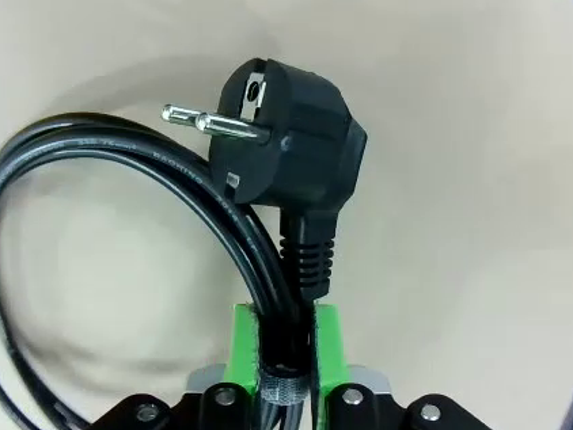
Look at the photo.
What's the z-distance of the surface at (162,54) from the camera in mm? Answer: Looks like 166 mm.
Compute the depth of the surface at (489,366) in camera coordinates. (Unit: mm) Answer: About 206 mm from the camera.
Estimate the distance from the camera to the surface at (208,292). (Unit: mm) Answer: It's about 194 mm away.
